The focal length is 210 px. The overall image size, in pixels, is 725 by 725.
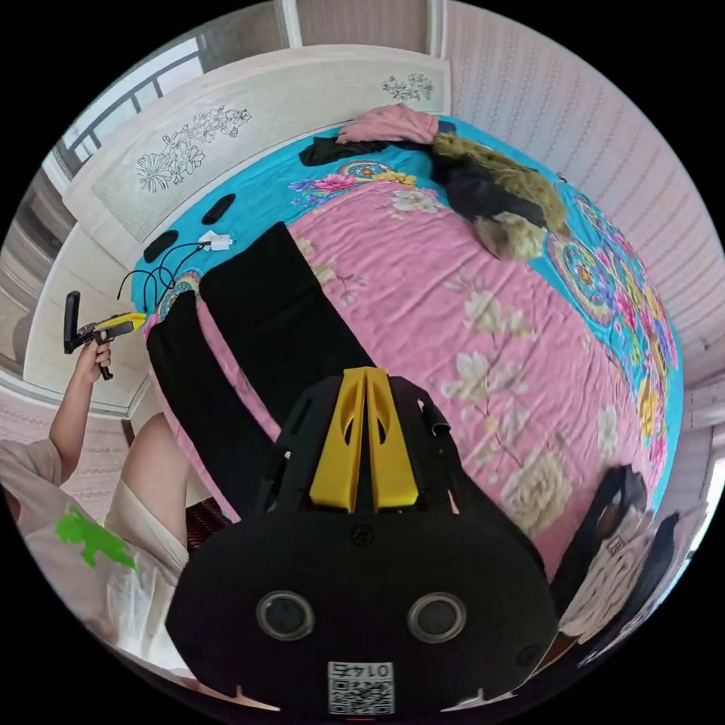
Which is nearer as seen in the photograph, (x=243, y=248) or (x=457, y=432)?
(x=457, y=432)

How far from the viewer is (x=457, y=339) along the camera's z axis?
12.31 inches

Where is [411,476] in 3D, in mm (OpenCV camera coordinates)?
(17, 35, 63)

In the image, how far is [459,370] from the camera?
0.304 m

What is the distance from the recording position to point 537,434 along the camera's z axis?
27.6 centimetres

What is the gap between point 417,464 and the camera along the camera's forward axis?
0.220 feet

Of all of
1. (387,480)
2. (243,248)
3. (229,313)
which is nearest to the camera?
(387,480)

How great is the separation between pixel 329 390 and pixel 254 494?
29.7cm

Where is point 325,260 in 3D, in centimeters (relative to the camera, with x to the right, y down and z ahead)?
(-6.1, -20.0, 35.8)

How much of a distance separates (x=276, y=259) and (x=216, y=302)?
0.471 feet

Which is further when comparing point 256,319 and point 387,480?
point 256,319

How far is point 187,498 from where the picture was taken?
0.338 meters

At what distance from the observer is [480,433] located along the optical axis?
28.7cm

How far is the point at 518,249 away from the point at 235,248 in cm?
60.4

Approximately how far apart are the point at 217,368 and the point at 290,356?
0.136 metres

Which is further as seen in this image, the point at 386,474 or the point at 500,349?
the point at 500,349

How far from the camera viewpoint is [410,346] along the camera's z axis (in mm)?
314

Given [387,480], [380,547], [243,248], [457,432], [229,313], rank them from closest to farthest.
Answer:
[380,547] < [387,480] < [457,432] < [229,313] < [243,248]

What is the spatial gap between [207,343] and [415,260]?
40.7 cm

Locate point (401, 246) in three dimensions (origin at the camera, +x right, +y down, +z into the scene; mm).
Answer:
(80, -233, 358)

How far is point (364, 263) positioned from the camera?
1.154 feet

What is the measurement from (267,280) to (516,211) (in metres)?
0.509

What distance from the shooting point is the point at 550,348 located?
11.77 inches
